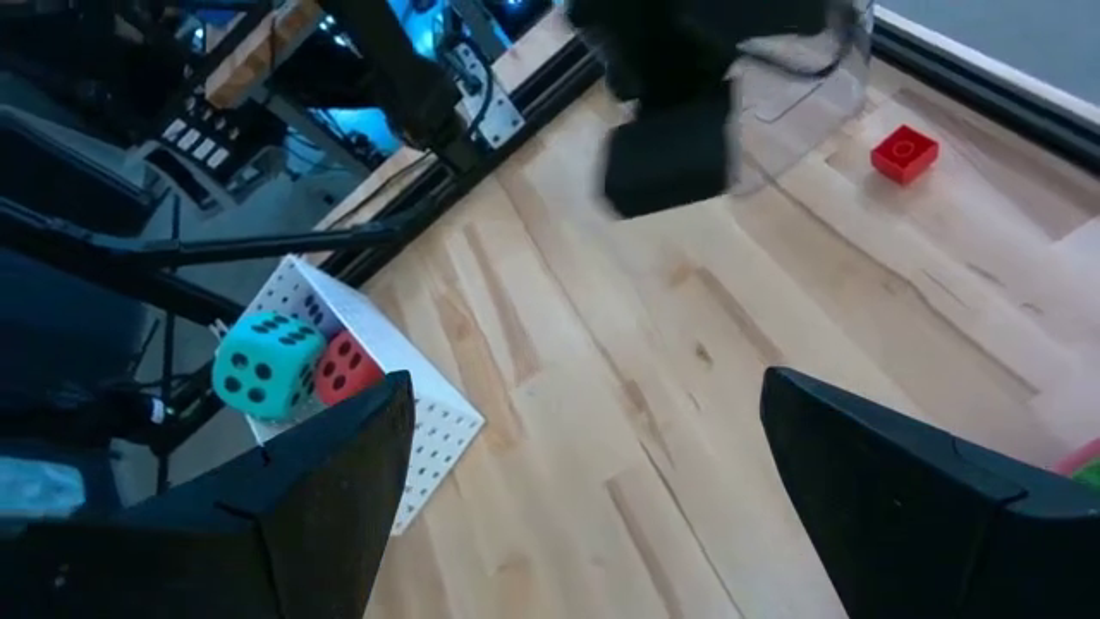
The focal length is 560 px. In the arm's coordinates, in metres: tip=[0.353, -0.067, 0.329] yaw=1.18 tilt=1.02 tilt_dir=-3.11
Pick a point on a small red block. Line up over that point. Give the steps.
Small red block: at (906, 152)
Where the gripper would land: (854, 563)
Error right in the image ≈ 0.110 m
Error up in the image ≈ 0.281 m
Image right, in the arm's axes = (cos(yaw), sin(yaw)) = (cos(1.18), sin(1.18)) = (0.381, 0.925)
Image up, in the arm's axes = (-sin(yaw), cos(yaw)) = (-0.925, 0.381)
Move = error right × image right + error up × image up = 0.110 × (0.381, 0.925) + 0.281 × (-0.925, 0.381) = (-0.218, 0.209) m
Target = tip + move = (0.353, -0.067) + (-0.218, 0.209) = (0.135, 0.142) m
Distance to move = √((-0.218)² + 0.209²) = 0.302 m
Already lined up (within 0.02 m)? 0.302 ≥ 0.02, so no
